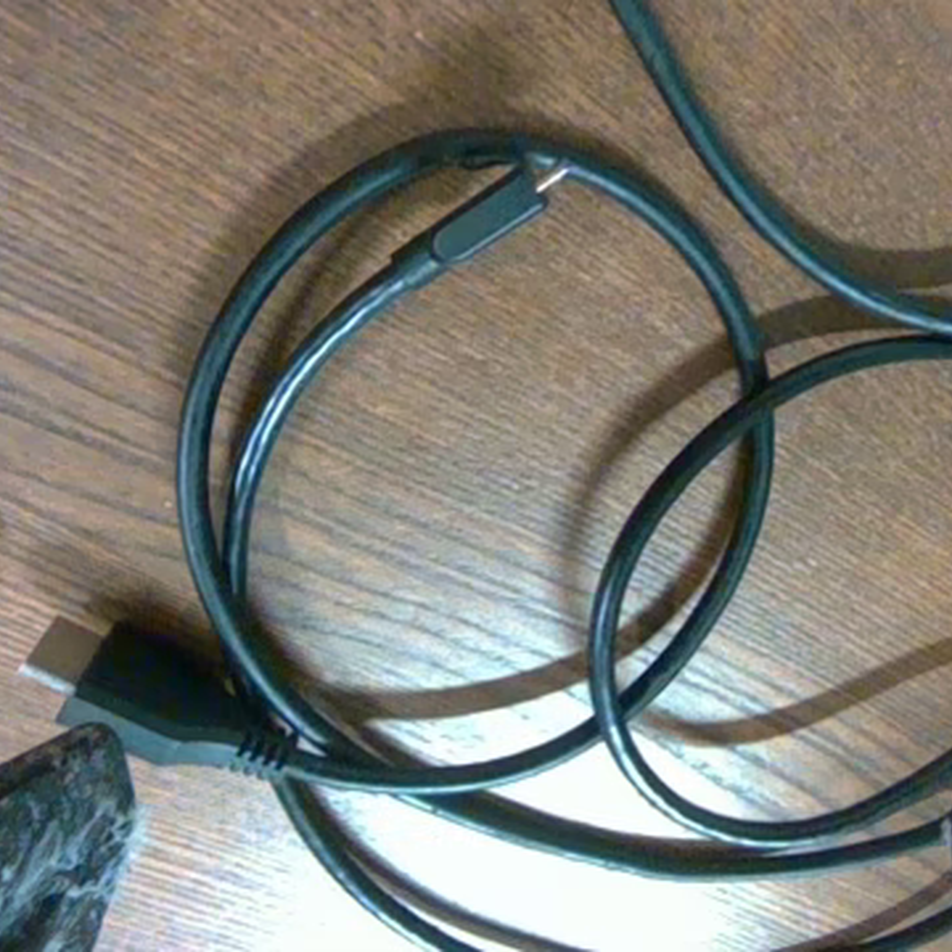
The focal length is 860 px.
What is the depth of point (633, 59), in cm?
15.6
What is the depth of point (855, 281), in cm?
17.6
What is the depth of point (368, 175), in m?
0.148
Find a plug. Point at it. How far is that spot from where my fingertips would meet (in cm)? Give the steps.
Where the fingertips would meet: pixel (551, 781), depth ≈ 9.5 cm
Plug: pixel (138, 686), depth ≈ 15.8 cm
Forward = object depth - fingertip depth = 15.8 - 9.5 = 6.3 cm
Right of the fingertips ≈ -7.7 cm
Down from the fingertips ≈ 0.5 cm
Distance = √(forward² + right² + down²) = √(6.3² + (-7.7)² + 0.5²) = 10.0 cm
